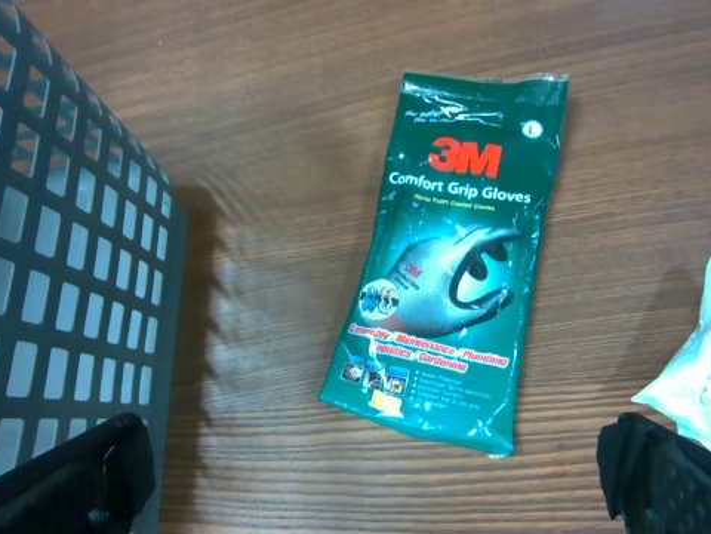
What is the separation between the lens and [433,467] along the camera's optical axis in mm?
335

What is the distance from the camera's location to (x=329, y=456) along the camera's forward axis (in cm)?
35.4

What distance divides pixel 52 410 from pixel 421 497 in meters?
0.233

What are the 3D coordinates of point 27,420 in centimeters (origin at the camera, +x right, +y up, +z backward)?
(-16.3, -7.6, -24.7)

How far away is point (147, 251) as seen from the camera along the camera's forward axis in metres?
0.362

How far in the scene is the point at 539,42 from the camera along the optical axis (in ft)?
1.376

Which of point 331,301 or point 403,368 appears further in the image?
point 331,301

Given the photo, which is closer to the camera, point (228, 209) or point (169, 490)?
point (169, 490)

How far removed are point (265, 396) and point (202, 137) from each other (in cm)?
25.8

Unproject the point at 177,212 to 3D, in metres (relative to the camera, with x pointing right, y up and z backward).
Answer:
(-0.150, 0.046, -0.415)

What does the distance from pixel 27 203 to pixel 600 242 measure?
0.368 m

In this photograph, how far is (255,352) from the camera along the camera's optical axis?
39.3 centimetres

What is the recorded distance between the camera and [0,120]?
0.797ft

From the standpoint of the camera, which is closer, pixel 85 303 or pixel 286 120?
pixel 85 303

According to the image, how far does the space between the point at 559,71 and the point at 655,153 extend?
10.8 cm

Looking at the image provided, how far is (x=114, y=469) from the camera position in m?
0.086

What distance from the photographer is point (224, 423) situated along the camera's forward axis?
381mm

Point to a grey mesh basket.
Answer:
(42, 267)
